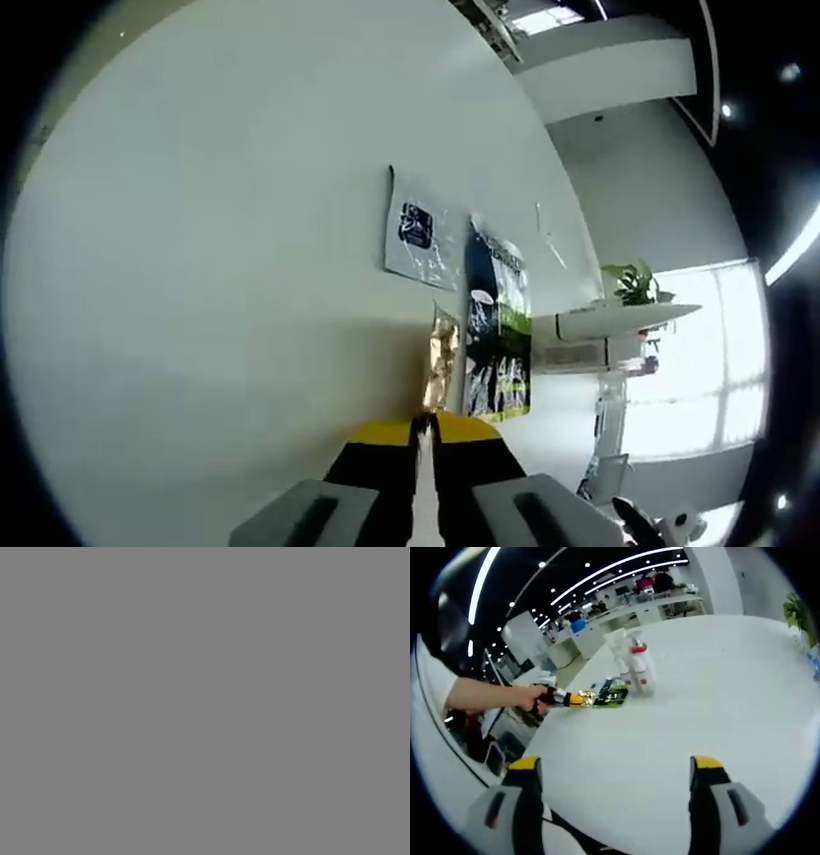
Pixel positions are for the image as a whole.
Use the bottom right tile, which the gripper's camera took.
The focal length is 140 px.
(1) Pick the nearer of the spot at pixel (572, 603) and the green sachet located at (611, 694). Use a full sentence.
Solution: In the comparison between the spot at pixel (572, 603) and the green sachet located at (611, 694), the closer to the camera is the green sachet located at (611, 694).
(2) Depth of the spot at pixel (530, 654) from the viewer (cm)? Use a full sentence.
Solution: Measured from the camera, the spot at pixel (530, 654) is 355 cm away.
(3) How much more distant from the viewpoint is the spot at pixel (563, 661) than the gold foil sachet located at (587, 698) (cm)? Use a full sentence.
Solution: The depth offset of the spot at pixel (563, 661) relative to the gold foil sachet located at (587, 698) is 303 cm.
